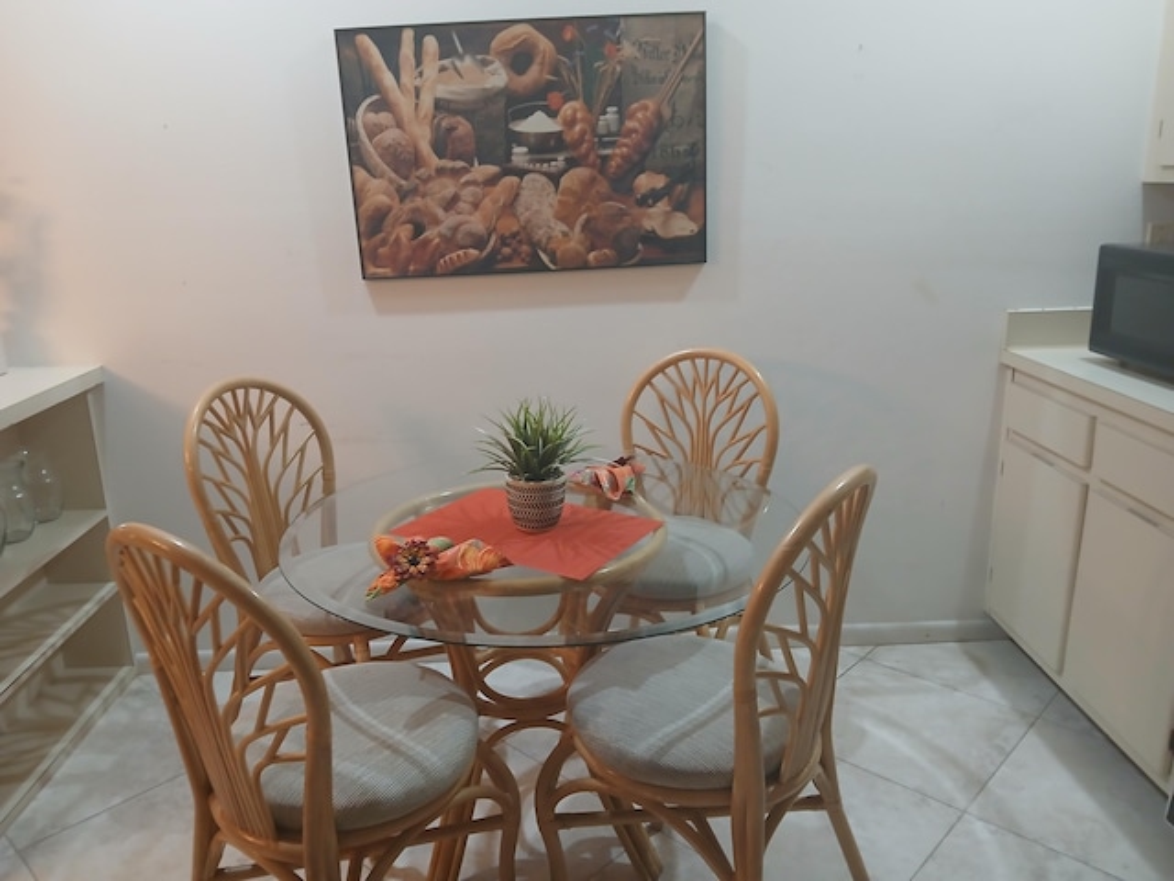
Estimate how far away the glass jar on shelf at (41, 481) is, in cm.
246.3
